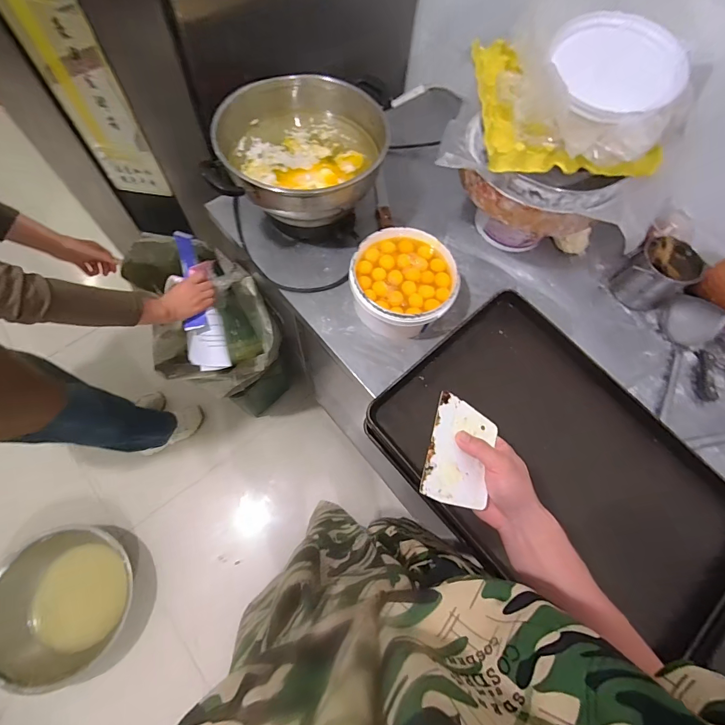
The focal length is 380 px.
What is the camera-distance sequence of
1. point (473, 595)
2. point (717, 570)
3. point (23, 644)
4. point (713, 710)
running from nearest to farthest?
point (713, 710)
point (473, 595)
point (717, 570)
point (23, 644)

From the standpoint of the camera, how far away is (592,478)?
672 mm

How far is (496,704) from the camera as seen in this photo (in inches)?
9.11

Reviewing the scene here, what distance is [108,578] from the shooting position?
54.12 inches

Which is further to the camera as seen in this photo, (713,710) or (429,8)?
(429,8)

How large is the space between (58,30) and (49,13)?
0.088ft

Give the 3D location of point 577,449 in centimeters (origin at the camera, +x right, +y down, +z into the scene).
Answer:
(39.1, 15.9, 68.5)

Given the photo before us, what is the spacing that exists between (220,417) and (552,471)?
1.166 metres

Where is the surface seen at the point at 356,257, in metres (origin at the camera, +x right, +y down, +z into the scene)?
(-0.011, -0.204, 0.737)

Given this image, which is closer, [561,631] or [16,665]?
[561,631]

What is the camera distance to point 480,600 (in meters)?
0.308

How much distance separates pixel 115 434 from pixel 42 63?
915mm

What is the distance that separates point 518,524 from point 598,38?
2.548ft

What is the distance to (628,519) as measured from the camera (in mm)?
645

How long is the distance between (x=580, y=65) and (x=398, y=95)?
0.670 metres

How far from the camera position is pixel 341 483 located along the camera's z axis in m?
1.445

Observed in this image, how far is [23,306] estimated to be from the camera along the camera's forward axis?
0.563 meters

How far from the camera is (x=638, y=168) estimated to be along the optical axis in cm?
63.2

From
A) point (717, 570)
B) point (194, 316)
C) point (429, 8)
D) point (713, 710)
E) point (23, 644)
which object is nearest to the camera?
point (713, 710)

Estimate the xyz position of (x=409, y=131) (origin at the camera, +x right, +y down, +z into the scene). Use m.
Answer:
(0.153, -0.745, 1.218)

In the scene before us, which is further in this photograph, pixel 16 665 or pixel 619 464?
pixel 16 665

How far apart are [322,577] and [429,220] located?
780 mm

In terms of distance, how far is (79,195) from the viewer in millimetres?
1149
